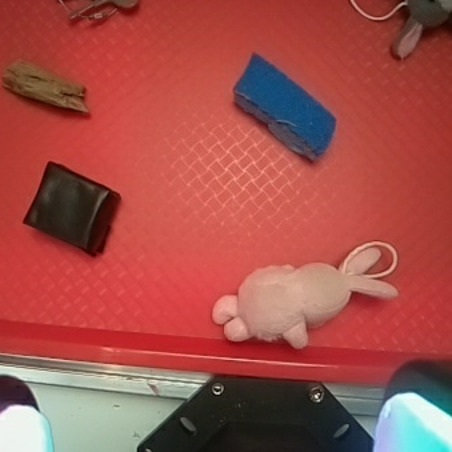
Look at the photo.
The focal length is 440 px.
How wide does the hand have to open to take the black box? 4.9 centimeters
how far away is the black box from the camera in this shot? 26.6 centimeters
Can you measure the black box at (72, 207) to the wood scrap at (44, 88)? 8.3 centimeters
